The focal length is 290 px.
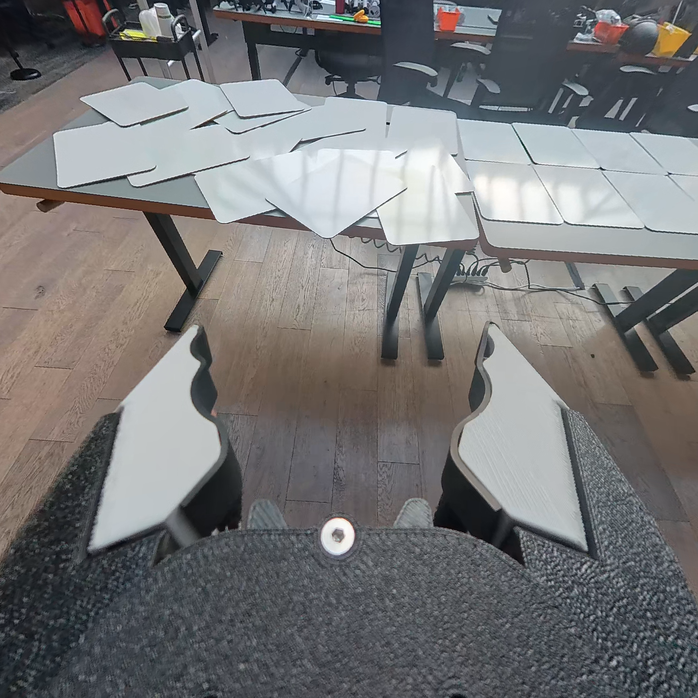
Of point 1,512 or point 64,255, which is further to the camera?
point 64,255

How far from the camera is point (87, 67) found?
3.131 metres

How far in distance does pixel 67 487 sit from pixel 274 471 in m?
1.143

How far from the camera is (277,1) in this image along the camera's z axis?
5.870 feet

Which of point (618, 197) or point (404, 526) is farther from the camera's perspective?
point (618, 197)

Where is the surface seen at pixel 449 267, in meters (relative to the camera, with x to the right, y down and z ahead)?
(0.423, -0.345, 1.231)

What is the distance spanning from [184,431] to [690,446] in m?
1.920

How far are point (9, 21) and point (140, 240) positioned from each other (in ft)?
14.599

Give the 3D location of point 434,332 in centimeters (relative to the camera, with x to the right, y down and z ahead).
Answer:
(42.3, -8.2, 144.6)

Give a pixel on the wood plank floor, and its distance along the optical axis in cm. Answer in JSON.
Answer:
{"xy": [302, 396], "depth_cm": 126.4}

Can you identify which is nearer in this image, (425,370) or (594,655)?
(594,655)

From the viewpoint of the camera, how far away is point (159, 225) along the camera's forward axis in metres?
1.176

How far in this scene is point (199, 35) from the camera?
2383mm

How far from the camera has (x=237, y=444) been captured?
1.144 metres

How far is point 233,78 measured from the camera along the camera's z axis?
10.420 ft

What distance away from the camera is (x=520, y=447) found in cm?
7.3

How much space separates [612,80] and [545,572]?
2.830 meters

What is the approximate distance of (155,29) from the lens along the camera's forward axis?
157.8 centimetres

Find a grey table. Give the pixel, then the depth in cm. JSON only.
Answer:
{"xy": [94, 191], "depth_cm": 72.2}
